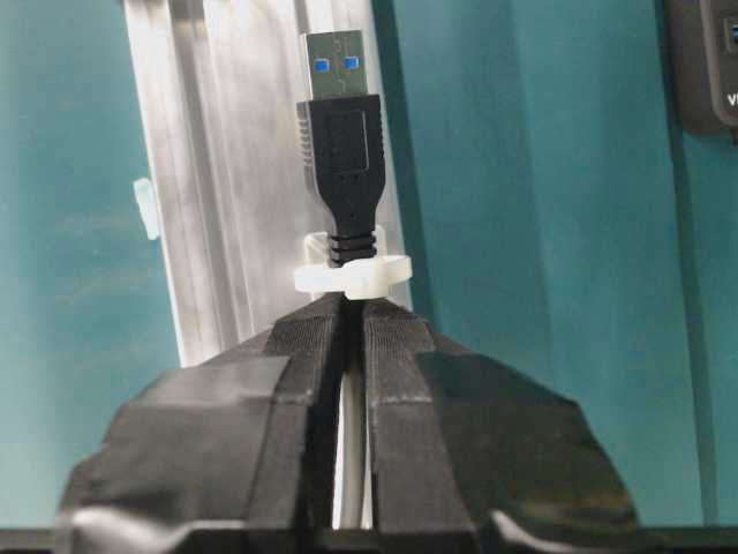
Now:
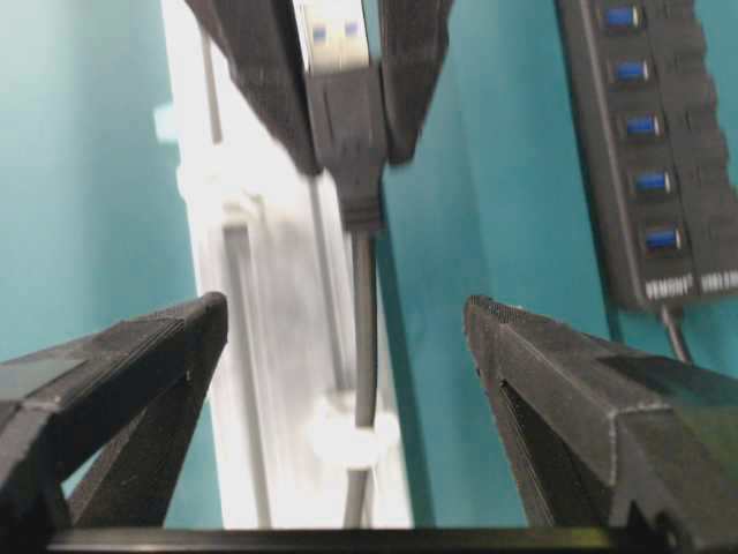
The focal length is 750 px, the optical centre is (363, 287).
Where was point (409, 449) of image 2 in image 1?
[416, 300]
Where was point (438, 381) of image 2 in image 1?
[453, 216]
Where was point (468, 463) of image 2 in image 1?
[487, 316]
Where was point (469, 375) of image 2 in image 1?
[492, 209]
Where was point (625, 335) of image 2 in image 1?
[687, 160]
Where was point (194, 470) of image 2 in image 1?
[149, 324]
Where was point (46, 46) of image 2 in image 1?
out of view
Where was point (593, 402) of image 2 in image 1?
on the gripper
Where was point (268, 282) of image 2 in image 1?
[233, 80]
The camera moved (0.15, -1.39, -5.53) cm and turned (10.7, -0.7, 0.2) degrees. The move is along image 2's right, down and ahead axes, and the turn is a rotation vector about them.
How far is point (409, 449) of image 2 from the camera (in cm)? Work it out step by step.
Match in image 1: (416, 300)
Lens distortion: small
Corrected for the turn = (416, 300) rotated by (-10.7, 0.7, -0.2) degrees = (427, 442)
Disparity in x = 427 - 409 = 18 px
Pixels from centre = 427 - 363 = 64 px
Depth = (focal length · move right - pixels from centre · move ahead) / disparity = (750 · 0.15 - 64 · (-5.53)) / 18 = (112.5 - (-353.92)) / 18 = 466.42 / 18 = 25.9 cm
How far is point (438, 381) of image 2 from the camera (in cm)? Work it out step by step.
Match in image 1: (453, 216)
Lens distortion: small
Corrected for the turn = (453, 216) rotated by (-10.7, 0.7, -0.2) degrees = (462, 356)
Disparity in y = 356 - 381 = -25 px
Pixels from centre = 356 - 287 = 69 px
Depth = (focal length · move down - pixels from centre · move ahead) / disparity = (750 · (-1.39) - 69 · (-5.53)) / (-25) = (-1042.5 - (-381.57)) / (-25) = -660.93 / (-25) = 26.4 cm
